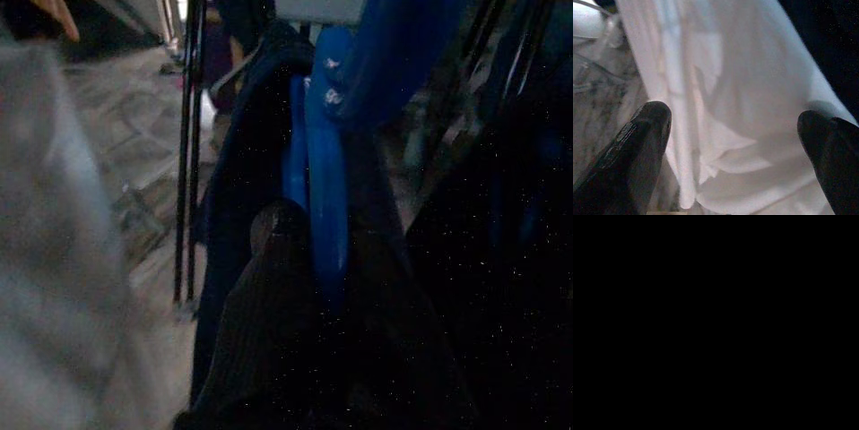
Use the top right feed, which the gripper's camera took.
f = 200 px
(1) Need depth of the point at column 586, row 136 from the camera. Use mm. Return JSON.
Solution: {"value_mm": 864}
(2) Which is the more distant of the point at column 585, row 121 and the point at column 819, row 76? Return JSON.
Solution: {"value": "point at column 585, row 121"}
(3) Is the separation between the point at column 657, row 140 and the camera under 30 mm? Return JSON.
Solution: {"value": false}
(4) Work out how far the point at column 608, row 95 is from the point at column 586, row 76. Use mm. Return JSON.
Solution: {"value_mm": 177}
(5) Depth reading at the point at column 608, row 95 (mm)? Return JSON.
Solution: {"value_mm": 970}
(6) Does the camera see the point at column 751, row 65 from a shorter distance than the point at column 586, row 76? Return JSON.
Solution: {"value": true}
(7) need distance the point at column 585, row 121 to the point at column 819, row 76
Use mm. Return JSON.
Solution: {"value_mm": 1026}
